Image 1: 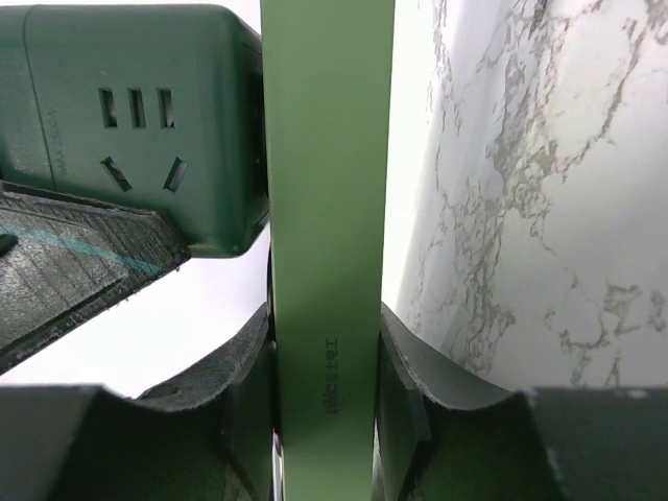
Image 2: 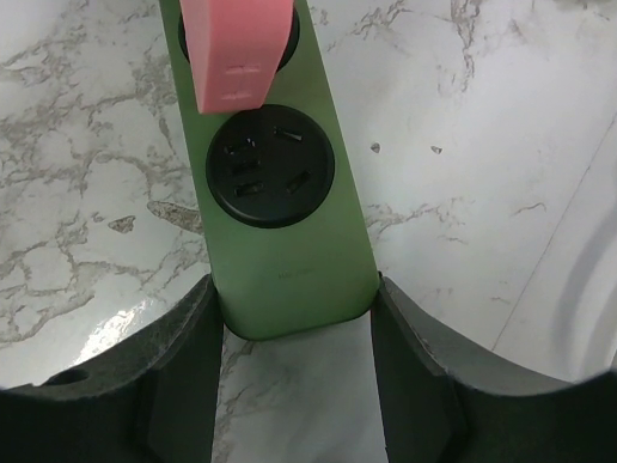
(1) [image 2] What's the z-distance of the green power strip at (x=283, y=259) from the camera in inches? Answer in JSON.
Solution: {"estimate_in": 5.1}
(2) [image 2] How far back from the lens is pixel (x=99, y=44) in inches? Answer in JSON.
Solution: {"estimate_in": 6.7}
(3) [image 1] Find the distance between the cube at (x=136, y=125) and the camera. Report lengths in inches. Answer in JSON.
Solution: {"estimate_in": 3.4}
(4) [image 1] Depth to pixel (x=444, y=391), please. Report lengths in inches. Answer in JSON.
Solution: {"estimate_in": 2.7}
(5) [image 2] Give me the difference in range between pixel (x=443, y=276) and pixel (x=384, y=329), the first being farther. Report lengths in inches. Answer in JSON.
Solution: {"estimate_in": 1.8}
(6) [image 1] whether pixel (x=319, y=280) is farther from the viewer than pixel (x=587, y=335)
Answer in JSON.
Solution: {"estimate": true}
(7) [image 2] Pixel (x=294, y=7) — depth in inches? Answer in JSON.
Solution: {"estimate_in": 5.6}
